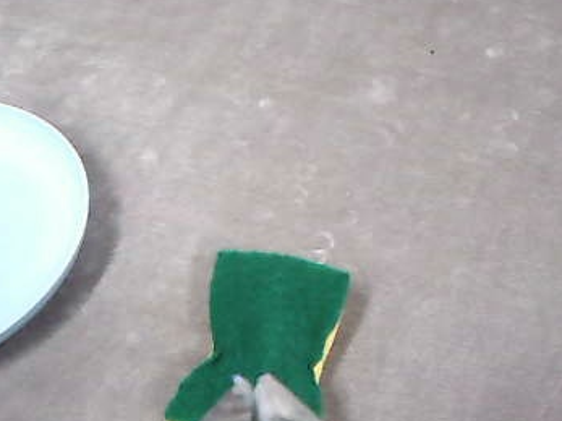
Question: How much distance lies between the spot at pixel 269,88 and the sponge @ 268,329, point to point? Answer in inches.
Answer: 8in

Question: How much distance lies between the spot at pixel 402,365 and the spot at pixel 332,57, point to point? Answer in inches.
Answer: 10in

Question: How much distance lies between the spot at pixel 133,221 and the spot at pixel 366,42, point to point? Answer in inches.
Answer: 9in

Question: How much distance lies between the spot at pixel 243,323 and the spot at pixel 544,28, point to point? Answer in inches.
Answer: 13in

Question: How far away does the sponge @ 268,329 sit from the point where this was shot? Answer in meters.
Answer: 0.33m

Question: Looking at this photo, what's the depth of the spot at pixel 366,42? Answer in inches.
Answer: 21in

